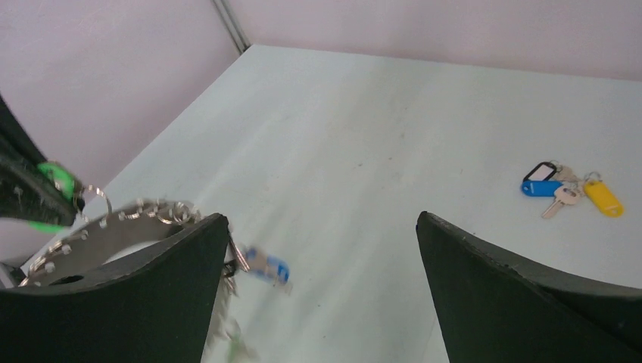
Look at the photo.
Not the pixel distance, the real one: how far is the green-headed key at pixel column 54, row 181 from pixel column 439, row 247? Close to 20.7 centimetres.
Please tell me the depth of pixel column 178, row 54 as seen from the camera. It's roughly 78.6 centimetres from the lens.
The green-headed key at pixel column 54, row 181 closer than pixel column 549, row 107? Yes
Camera distance of pixel column 439, row 247? 12.2 centimetres from the camera.
